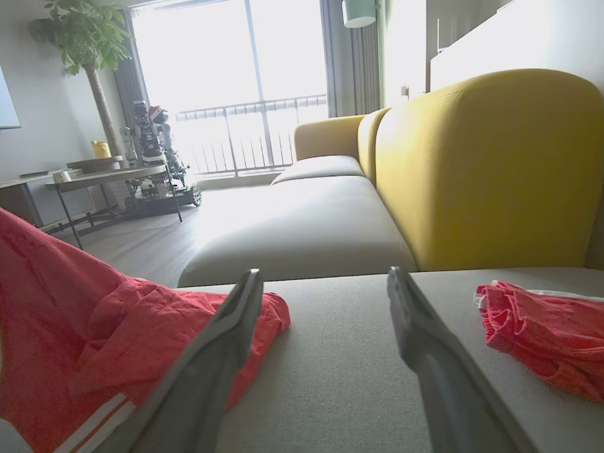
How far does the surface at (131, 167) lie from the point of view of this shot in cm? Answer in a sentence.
That's 273.2 centimeters.
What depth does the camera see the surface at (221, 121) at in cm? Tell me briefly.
Estimated at 366.6 centimeters.
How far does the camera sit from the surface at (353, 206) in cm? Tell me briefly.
99.9 centimeters, roughly.
